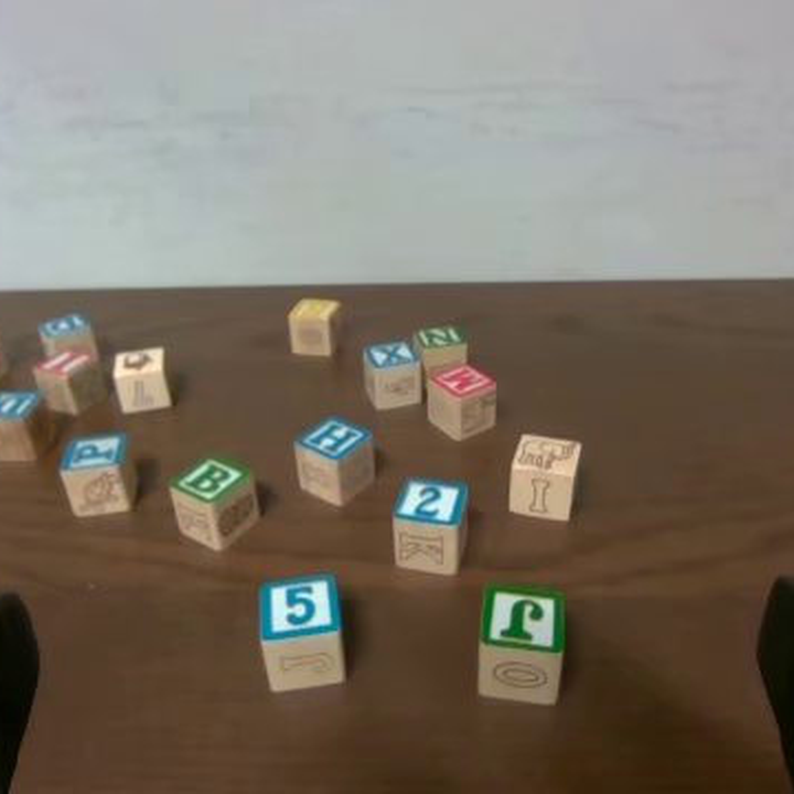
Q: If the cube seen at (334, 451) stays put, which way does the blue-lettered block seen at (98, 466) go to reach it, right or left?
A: right
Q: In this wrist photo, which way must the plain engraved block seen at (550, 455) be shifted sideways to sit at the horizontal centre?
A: left
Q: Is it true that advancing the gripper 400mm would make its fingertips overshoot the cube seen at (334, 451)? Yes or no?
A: yes
